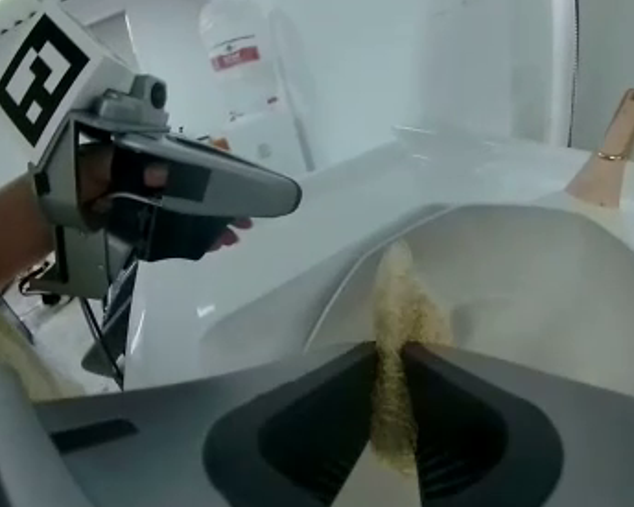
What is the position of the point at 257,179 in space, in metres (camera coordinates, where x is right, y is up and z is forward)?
(-0.035, 0.040, 0.157)

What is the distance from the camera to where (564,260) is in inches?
7.71

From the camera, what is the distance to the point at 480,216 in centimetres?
25.0

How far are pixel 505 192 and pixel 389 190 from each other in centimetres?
17.2

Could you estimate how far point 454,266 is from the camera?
28.6 centimetres

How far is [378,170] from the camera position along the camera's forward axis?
0.469 metres

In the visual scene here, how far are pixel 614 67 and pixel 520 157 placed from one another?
225mm

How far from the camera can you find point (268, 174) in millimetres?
162

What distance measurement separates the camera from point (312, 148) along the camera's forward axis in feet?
3.698

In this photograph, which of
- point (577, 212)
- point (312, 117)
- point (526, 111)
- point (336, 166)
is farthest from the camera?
point (312, 117)

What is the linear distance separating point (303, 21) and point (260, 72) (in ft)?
1.131

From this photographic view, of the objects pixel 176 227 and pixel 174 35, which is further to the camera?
pixel 174 35

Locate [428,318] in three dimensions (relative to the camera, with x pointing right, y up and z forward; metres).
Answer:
(0.050, -0.031, 0.123)

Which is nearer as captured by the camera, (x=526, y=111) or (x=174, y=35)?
(x=526, y=111)

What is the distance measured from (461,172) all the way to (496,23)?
22.0cm

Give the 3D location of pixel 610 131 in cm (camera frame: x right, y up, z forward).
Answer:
(28.3, 11.0, 15.8)

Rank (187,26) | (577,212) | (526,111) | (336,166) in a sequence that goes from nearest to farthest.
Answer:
(577,212)
(526,111)
(336,166)
(187,26)

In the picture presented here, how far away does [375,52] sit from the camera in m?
0.476

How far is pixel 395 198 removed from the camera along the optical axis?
38.2cm

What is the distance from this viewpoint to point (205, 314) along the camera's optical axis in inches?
11.90

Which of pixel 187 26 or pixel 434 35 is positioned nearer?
pixel 434 35

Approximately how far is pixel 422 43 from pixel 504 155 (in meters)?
0.242

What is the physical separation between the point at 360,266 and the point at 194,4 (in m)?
3.955
